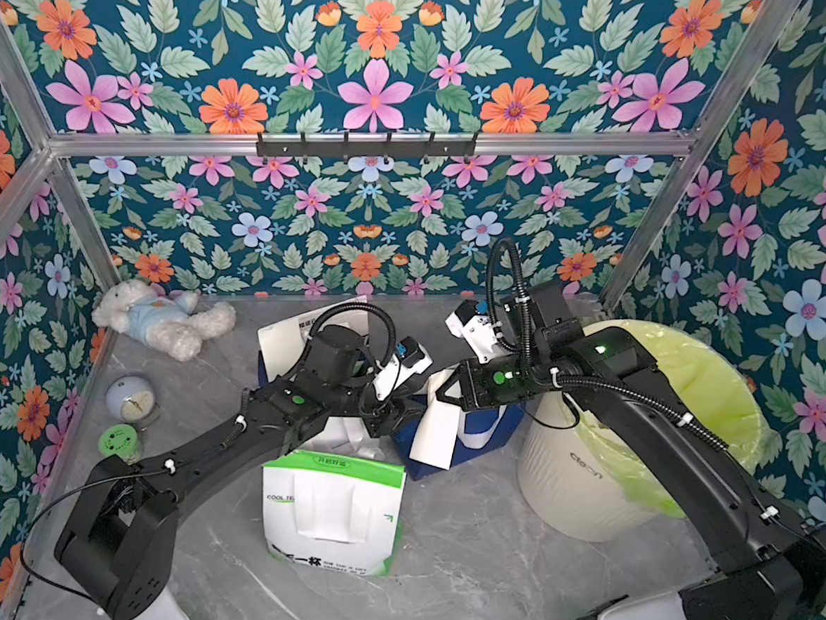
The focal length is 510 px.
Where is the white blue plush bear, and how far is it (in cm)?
(171, 325), 104.1 cm
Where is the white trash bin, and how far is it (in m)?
(564, 470), 0.710 m
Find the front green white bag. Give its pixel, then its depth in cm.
(334, 500), 72.4 cm
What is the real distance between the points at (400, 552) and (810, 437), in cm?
63.9
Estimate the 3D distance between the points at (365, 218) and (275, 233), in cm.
20.0
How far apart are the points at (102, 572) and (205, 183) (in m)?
0.783
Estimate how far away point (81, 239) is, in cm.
109.4
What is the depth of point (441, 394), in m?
0.732
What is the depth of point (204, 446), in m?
0.524
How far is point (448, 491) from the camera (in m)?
0.930
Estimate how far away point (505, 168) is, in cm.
101.1
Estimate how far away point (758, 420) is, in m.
0.676
